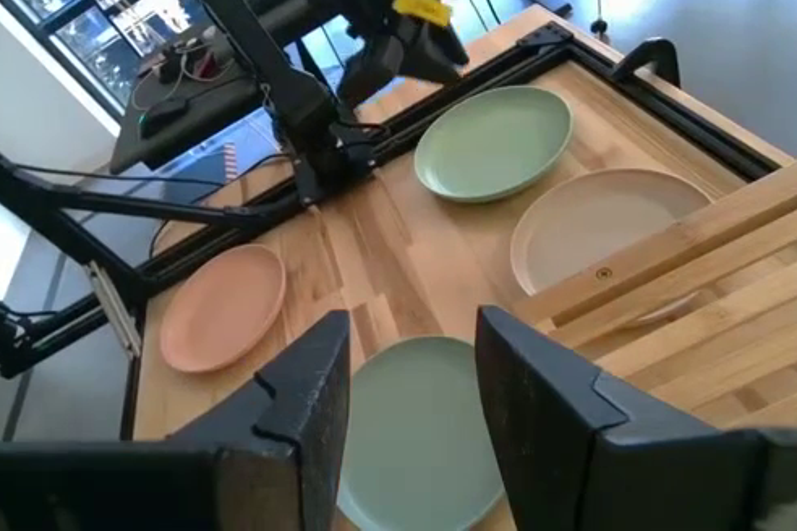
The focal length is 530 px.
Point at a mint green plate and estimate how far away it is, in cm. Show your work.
Location: (494, 143)
Opposite edges: (418, 174), (570, 114)
Span in the image = √((570 - 418)² + (174 - 114)²) = 163 px
Physical span ≈ 19.5 cm
Distance from the camera = focal length × physical span / span in the image = 530 × 19.5 / 163 = 63.4 cm
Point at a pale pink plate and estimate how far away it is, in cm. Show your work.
Location: (225, 305)
Opposite edges: (169, 363), (277, 256)
Span in the image = √((277 - 169)² + (363 - 256)²) = 152 px
Physical span ≈ 19.9 cm
Distance from the camera = focal length × physical span / span in the image = 530 × 19.9 / 152 = 69.4 cm
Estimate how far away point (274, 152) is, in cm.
93.8
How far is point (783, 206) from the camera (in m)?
0.28
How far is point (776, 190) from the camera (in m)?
0.29
